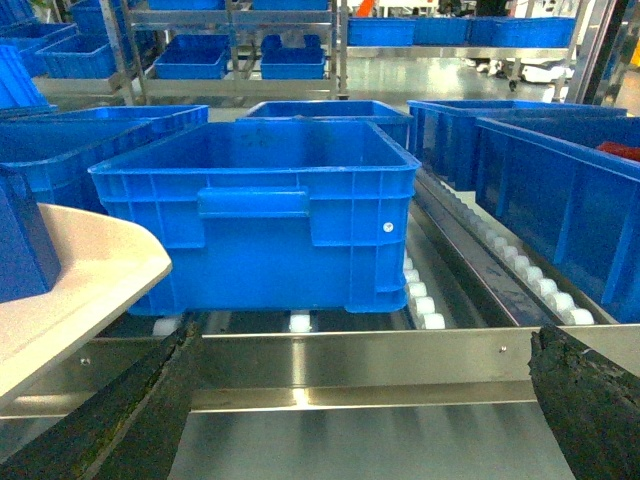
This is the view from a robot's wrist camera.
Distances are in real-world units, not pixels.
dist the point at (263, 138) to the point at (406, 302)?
around 0.454 m

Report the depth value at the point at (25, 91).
around 1.070 m

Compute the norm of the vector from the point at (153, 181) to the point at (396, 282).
around 0.265 m

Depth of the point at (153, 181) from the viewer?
around 0.377 m

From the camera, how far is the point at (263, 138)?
around 0.775 m

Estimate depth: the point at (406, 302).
around 0.492 m

